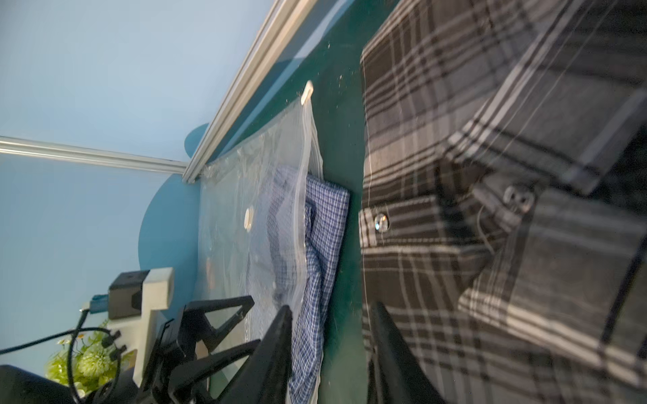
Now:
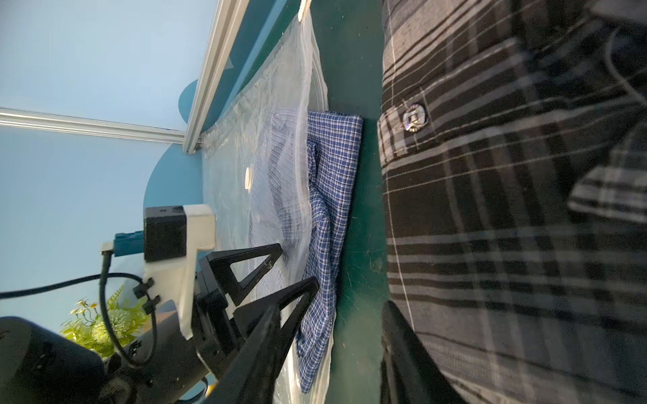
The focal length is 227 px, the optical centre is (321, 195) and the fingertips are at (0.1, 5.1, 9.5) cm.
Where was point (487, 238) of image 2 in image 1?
[424, 314]
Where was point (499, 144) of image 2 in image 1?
[427, 257]
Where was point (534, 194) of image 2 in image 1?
[446, 292]
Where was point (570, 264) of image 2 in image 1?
[466, 338]
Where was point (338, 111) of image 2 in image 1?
[330, 182]
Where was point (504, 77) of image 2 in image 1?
[429, 219]
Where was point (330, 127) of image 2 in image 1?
[324, 196]
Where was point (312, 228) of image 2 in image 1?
[306, 278]
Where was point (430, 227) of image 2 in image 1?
[390, 301]
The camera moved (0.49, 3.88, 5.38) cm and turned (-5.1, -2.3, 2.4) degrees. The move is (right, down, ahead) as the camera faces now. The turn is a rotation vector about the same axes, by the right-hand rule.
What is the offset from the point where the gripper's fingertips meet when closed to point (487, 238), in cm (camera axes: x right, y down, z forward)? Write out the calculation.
In image 1: (424, 314)
Lens distortion: small
Corrected for the turn = (424, 314) rotated by (5.1, 2.3, -2.4) degrees = (435, 287)
Parallax in x = 435 - 487 = -52 px
Pixels from centre = 435 - 321 = 114 px
Depth = (focal length * move right - pixels from centre * move ahead) / parallax = (227 * 0.49 - 114 * 5.38) / (-52) = (111.23 - 613.32) / (-52) = -502.09 / (-52) = 9.7 cm
Right of the camera = (x - centre x) * depth / focal length = (487 - 321) * 9.7 / 227 = 7.1 cm
Down from the camera = (y - centre y) * depth / focal length = (238 - 195) * 9.7 / 227 = 1.8 cm
Offset = (right, down, depth) - fingertips = (7.1, 1.8, 9.7) - (0.1, 5.1, 9.5) = (7.0, -3.3, 0.2) cm
Would the fingertips close on that exact spot? no
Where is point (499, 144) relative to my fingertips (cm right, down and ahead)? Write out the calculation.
In image 1: (427, 257)
Lens distortion: small, but non-square pixels can throw off triangulation
Estimated depth ≈ 9.1 cm
Right of the camera ≈ 7.2 cm
Down from the camera ≈ -1.9 cm
Offset = (right, down, depth) - fingertips = (7.2, -1.9, 9.1) - (0.1, 5.1, 9.5) = (7.1, -7.0, -0.4) cm
Would the fingertips close on that exact spot? no
